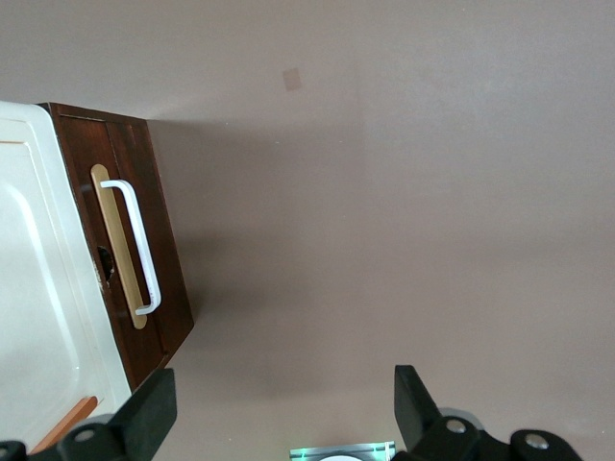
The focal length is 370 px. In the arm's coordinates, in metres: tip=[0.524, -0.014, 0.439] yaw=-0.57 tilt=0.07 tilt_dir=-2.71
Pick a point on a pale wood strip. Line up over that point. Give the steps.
Pale wood strip: pixel (117, 245)
Where the gripper would land: (311, 205)
Offset right in the picture ≈ -0.229 m
Offset up in the picture ≈ -0.021 m
Picture right, in the arm's axes = (cos(yaw), sin(yaw)) = (cos(-0.57), sin(-0.57)) = (0.842, -0.540)
Picture up, in the arm's axes = (-sin(yaw), cos(yaw)) = (0.540, 0.842)
Move = offset right × picture right + offset up × picture up = -0.229 × (0.842, -0.540) + (-0.021) × (0.540, 0.842) = (-0.204, 0.106) m
Goal = tip + move = (0.524, -0.014) + (-0.204, 0.106) = (0.320, 0.092) m
Length of the move = √((-0.204)² + 0.106²) = 0.230 m
Lined up before moving (within 0.02 m)? 0.230 ≥ 0.02, so no
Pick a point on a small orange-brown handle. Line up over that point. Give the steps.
Small orange-brown handle: pixel (64, 423)
Where the gripper would land: (311, 205)
Offset right in the picture ≈ -0.216 m
Offset up in the picture ≈ -0.149 m
Picture right, in the arm's axes = (cos(yaw), sin(yaw)) = (cos(-0.57), sin(-0.57)) = (0.842, -0.540)
Picture up, in the arm's axes = (-sin(yaw), cos(yaw)) = (0.540, 0.842)
Move = offset right × picture right + offset up × picture up = -0.216 × (0.842, -0.540) + (-0.149) × (0.540, 0.842) = (-0.262, -0.009) m
Goal = tip + move = (0.524, -0.014) + (-0.262, -0.009) = (0.262, -0.023) m
Length of the move = √((-0.262)² + (-0.009)²) = 0.262 m
Lined up before moving (within 0.02 m)? 0.262 ≥ 0.02, so no
